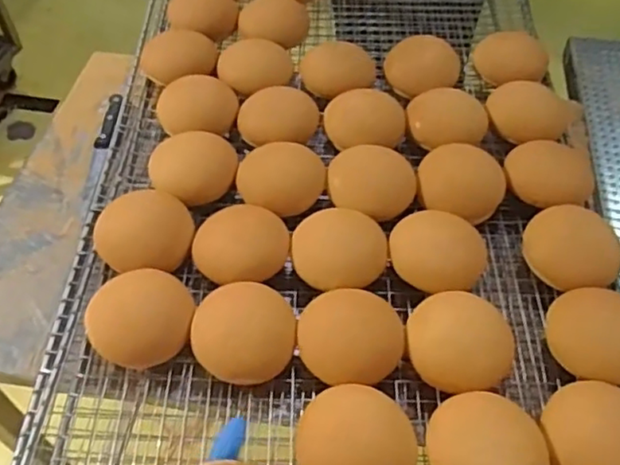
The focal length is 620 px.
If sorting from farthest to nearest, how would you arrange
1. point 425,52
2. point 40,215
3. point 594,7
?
point 594,7 → point 425,52 → point 40,215

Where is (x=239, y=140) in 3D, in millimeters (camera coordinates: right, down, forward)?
(-88, -114, 775)

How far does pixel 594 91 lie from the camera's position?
2.833ft

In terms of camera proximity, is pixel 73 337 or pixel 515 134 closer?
pixel 73 337

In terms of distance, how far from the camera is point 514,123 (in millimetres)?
746

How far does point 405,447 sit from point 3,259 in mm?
477

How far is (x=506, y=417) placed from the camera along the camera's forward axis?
523mm

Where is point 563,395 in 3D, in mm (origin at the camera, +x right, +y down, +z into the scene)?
(225, 145, 553)

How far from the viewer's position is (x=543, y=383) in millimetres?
593

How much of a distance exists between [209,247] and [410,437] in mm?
276

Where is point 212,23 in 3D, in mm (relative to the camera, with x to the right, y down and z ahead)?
(-137, -296, 881)

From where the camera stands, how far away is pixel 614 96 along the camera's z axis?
867 mm

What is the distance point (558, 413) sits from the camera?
54.3cm

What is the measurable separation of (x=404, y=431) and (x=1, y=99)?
2.070m

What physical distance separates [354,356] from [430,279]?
0.383 feet

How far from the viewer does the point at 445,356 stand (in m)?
0.573

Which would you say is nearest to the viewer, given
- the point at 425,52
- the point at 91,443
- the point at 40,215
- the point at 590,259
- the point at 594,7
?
the point at 91,443

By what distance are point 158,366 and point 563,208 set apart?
0.453 meters

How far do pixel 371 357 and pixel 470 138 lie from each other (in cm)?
31.3

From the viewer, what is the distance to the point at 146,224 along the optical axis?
2.167 ft

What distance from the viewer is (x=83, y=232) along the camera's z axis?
2.319 ft

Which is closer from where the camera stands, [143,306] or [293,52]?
[143,306]

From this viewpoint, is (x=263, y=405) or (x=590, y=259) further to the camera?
(x=590, y=259)
